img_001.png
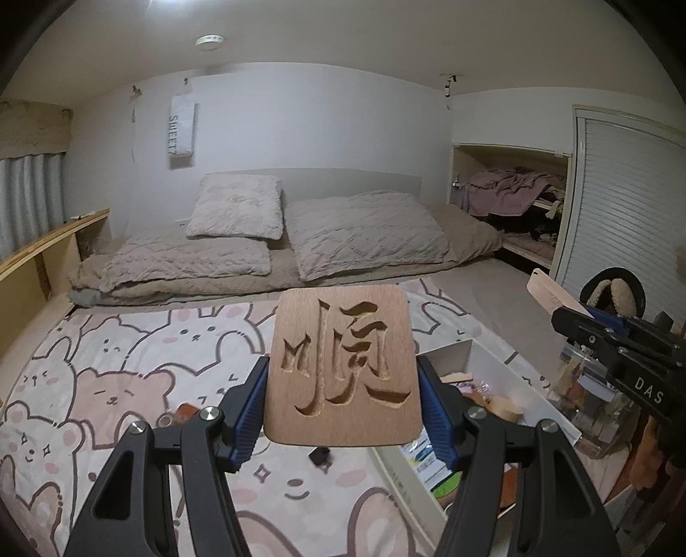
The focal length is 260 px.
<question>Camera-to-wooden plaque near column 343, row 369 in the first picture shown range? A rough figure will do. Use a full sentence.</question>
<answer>Along the camera's viewing axis, the wooden plaque near column 343, row 369 in the first picture shown is 0.10 m out.</answer>
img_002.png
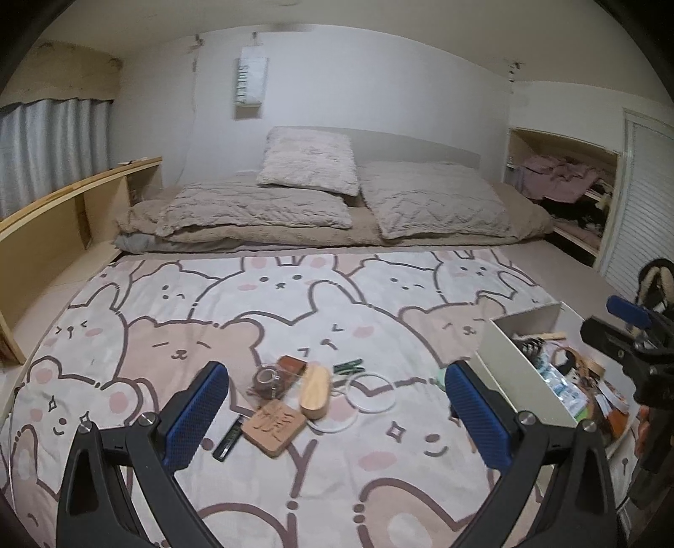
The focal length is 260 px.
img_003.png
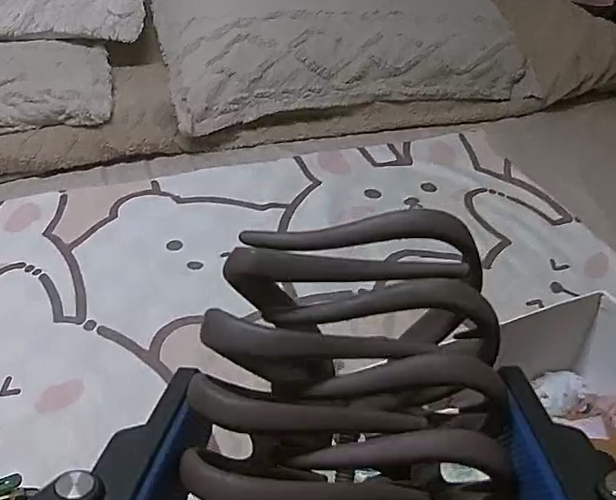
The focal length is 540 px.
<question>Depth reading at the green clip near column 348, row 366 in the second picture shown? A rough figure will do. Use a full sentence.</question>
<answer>Seen from the camera, the green clip near column 348, row 366 in the second picture shown lies at a depth of 0.41 m.</answer>
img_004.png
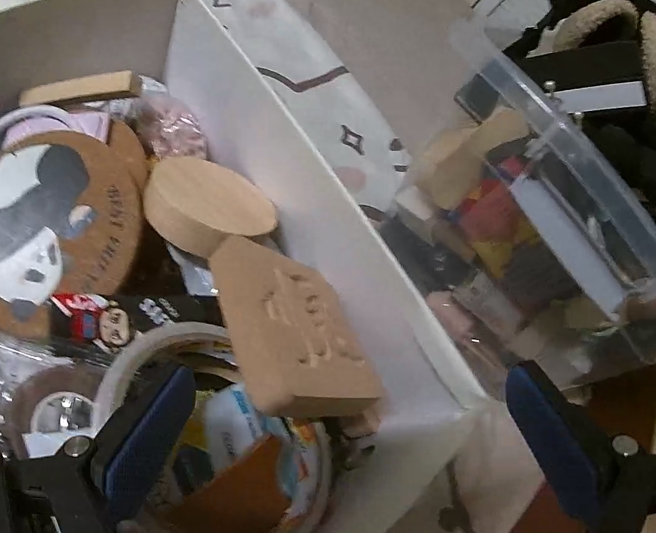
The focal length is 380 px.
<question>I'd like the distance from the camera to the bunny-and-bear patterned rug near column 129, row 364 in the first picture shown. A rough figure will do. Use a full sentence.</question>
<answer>The camera sees the bunny-and-bear patterned rug near column 129, row 364 in the first picture shown at a depth of 0.49 m.</answer>
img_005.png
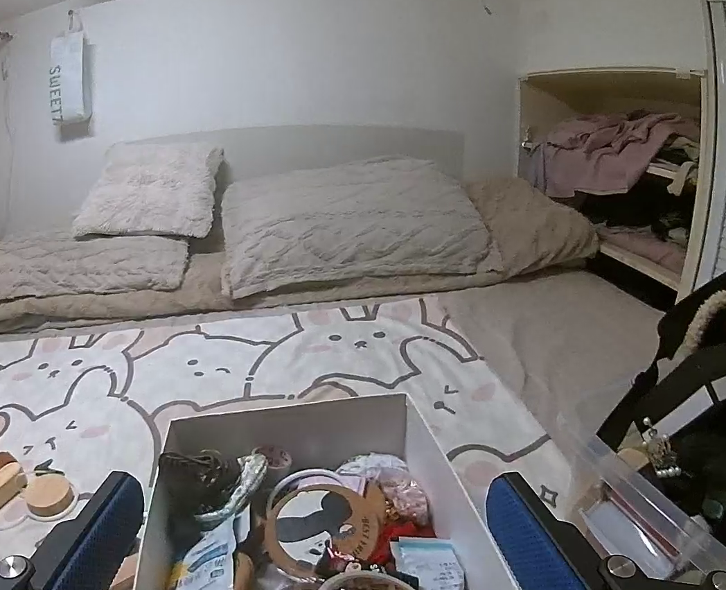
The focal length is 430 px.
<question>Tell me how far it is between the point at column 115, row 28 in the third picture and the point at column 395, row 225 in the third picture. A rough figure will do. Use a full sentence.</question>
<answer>The direct distance between the point at column 115, row 28 in the third picture and the point at column 395, row 225 in the third picture works out to 0.86 m.</answer>
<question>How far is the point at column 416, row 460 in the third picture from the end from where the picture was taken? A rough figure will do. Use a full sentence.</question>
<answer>The distance from the camera to the point at column 416, row 460 in the third picture from the end is 0.09 m.</answer>
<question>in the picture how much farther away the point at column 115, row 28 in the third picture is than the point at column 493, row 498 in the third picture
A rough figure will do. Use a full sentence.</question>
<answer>The distance from the camera to the point at column 115, row 28 in the third picture minus the distance to the point at column 493, row 498 in the third picture comes out to 0.72 m.</answer>
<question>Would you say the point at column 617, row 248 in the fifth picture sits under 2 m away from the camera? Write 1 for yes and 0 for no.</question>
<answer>1</answer>
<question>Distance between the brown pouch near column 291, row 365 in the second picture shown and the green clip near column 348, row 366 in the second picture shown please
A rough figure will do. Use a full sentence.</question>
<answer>Measured point to point, the brown pouch near column 291, row 365 in the second picture shown and the green clip near column 348, row 366 in the second picture shown are 0.09 m apart.</answer>
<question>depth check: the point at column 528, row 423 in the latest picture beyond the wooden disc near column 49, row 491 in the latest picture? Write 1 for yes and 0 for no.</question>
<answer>1</answer>
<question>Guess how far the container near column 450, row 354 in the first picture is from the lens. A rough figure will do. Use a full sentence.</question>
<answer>The depth of the container near column 450, row 354 in the first picture is 0.48 m.</answer>
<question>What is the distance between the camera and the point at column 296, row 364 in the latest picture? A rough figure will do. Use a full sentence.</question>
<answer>The point at column 296, row 364 in the latest picture sits 0.72 m from the camera.</answer>
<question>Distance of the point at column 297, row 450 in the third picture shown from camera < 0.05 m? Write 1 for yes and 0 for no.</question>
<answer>0</answer>
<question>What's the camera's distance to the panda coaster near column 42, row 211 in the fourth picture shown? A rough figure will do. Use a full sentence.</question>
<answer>Measured from the camera, the panda coaster near column 42, row 211 in the fourth picture shown is 0.13 m away.</answer>
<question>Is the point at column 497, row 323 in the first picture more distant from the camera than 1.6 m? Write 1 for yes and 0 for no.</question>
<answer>0</answer>
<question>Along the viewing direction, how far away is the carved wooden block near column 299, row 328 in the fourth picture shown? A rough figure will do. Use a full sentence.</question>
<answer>The carved wooden block near column 299, row 328 in the fourth picture shown has a depth from the camera of 0.14 m.</answer>
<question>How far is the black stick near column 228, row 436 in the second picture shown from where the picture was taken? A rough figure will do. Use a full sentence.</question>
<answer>The distance between the camera and the black stick near column 228, row 436 in the second picture shown comes out to 0.29 m.</answer>
